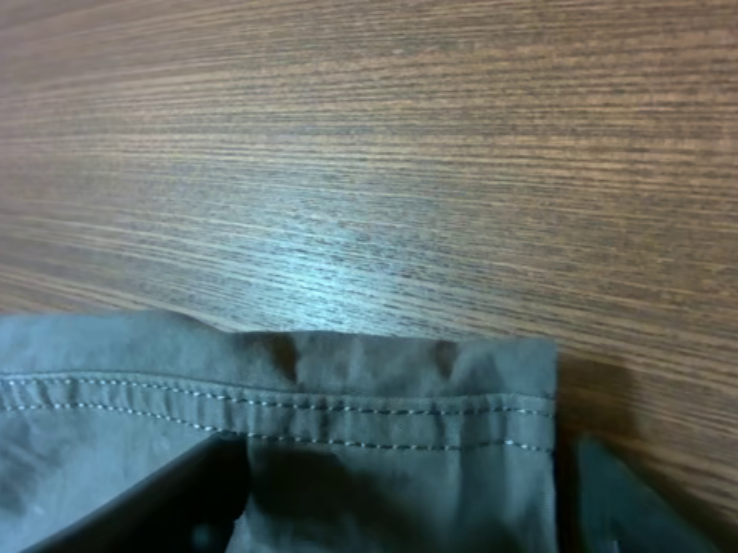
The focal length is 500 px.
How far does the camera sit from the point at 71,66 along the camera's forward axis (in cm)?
26.2

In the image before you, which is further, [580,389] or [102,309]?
[102,309]

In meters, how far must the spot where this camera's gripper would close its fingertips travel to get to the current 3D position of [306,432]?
0.03

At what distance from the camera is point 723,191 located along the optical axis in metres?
0.10

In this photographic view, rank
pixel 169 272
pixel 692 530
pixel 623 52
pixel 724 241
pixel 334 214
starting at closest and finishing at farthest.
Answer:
pixel 692 530 < pixel 724 241 < pixel 623 52 < pixel 334 214 < pixel 169 272

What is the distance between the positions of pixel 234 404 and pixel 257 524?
2.7cm

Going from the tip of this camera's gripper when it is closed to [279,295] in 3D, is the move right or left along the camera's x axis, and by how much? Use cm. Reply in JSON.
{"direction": "left", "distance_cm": 3.6}

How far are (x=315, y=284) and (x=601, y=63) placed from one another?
9.9 cm

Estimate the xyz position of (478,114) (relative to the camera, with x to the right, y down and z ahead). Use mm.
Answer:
(31, -45, 137)

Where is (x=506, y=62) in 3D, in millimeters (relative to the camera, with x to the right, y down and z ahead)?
(39, -60, 136)

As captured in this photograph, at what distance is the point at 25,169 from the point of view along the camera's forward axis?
26.0 cm

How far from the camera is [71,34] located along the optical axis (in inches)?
10.62

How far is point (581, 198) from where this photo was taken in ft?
0.38

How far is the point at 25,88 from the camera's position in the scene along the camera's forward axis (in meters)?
0.28

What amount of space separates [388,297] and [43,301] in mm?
167

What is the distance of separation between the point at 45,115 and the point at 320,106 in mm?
176

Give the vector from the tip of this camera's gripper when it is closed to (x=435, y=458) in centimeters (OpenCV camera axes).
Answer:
(0.6, 0.4, 0.9)

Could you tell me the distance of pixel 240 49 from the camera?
19.7 cm

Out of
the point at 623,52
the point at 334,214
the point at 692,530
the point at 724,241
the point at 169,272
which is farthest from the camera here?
the point at 169,272

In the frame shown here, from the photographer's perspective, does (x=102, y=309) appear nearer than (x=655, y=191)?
No

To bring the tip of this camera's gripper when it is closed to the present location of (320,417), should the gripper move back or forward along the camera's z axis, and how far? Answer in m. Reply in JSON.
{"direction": "forward", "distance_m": 0.018}

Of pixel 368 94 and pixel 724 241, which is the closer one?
pixel 724 241

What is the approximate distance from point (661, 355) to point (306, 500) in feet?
0.28

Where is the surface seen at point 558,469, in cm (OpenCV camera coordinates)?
(4.1, 4.1, 10.3)

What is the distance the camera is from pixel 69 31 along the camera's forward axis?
10.70 inches

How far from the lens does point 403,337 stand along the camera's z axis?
0.13 metres

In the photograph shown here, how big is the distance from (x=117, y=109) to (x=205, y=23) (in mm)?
57
